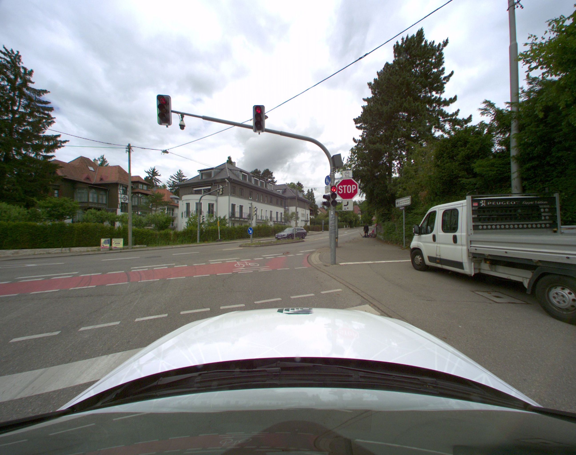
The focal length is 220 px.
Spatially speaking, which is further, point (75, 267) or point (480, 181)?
point (75, 267)

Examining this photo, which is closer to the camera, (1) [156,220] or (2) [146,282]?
(2) [146,282]

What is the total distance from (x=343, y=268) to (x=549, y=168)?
6510 millimetres

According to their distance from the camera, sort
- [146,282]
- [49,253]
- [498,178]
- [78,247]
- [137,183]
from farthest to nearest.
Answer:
[137,183] → [78,247] → [49,253] → [498,178] → [146,282]

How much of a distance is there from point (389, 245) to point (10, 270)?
19.6 meters

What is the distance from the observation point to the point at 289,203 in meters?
59.9

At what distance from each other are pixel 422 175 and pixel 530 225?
751 centimetres

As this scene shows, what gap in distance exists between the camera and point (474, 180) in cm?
816

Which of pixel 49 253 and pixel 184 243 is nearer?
pixel 49 253

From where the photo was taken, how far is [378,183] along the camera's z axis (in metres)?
18.8

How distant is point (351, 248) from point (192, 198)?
2947 centimetres

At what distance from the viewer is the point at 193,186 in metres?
38.9

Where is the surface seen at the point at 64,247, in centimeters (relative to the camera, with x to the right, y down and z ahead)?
(-2028, 189, 1920)

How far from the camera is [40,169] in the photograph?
92.8 ft

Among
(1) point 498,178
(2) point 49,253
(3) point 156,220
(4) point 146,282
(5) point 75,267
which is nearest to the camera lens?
(4) point 146,282

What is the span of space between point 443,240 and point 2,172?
4206 cm

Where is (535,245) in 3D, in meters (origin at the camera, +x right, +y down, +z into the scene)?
(4.11, 0.33, 3.65)

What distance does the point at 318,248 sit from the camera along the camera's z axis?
47.4 feet

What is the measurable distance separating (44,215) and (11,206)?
7.84 feet

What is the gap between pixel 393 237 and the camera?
1613 centimetres

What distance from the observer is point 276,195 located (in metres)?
50.3

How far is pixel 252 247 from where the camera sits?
16.6 m

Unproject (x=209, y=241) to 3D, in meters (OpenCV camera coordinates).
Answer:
(-10.15, 1.87, 26.35)
